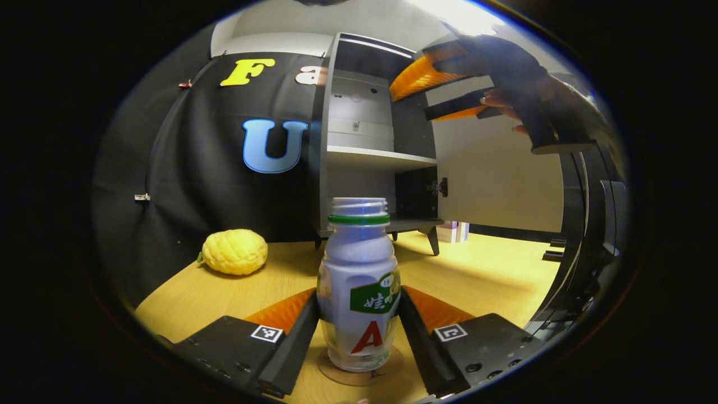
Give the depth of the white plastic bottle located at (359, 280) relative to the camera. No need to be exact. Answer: 91 millimetres
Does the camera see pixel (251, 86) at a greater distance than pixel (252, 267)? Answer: yep
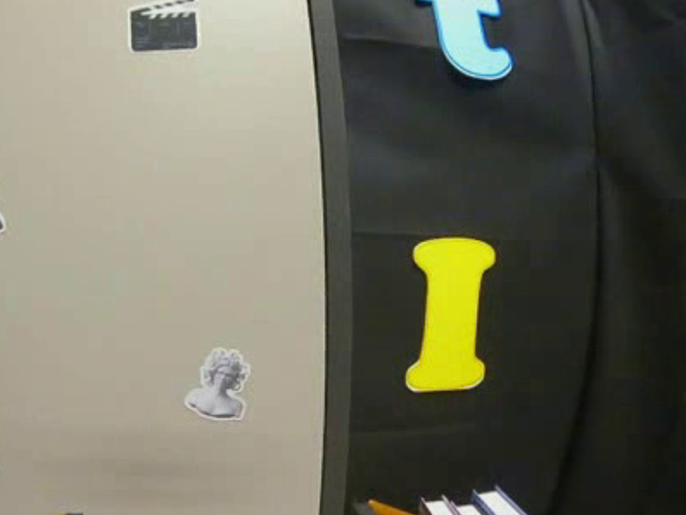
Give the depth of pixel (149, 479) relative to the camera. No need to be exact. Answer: 301 millimetres
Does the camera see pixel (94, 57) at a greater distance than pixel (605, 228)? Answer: nope
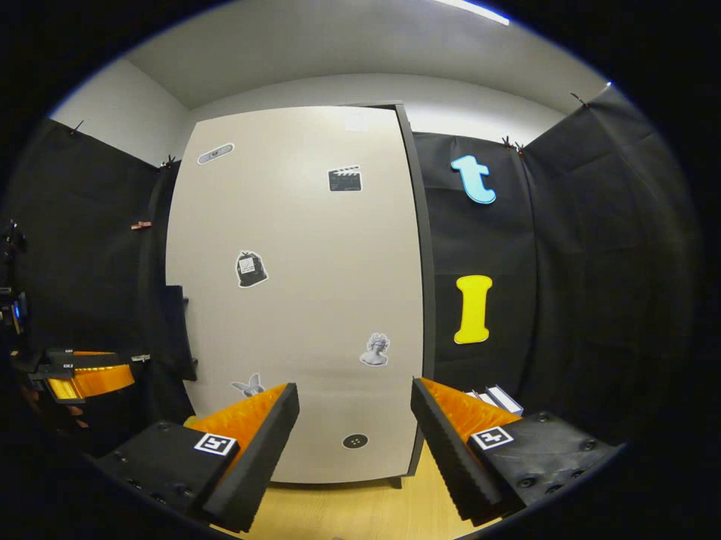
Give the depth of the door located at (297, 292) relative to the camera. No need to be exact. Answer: 283 millimetres
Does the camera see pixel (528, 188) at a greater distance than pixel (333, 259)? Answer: yep
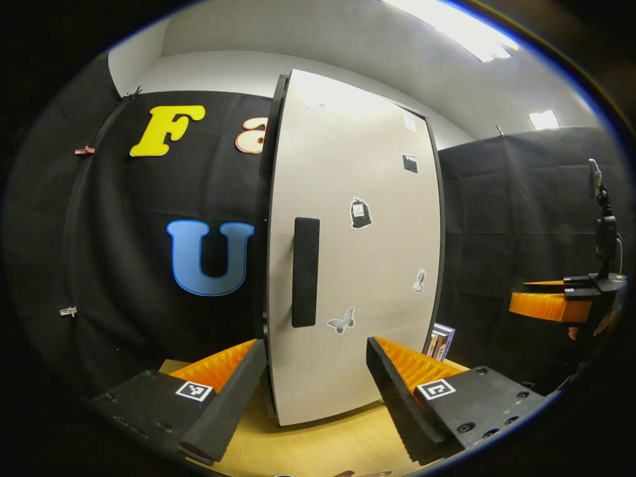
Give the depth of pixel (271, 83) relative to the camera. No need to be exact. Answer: 787 millimetres
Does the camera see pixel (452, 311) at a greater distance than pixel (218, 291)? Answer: yep
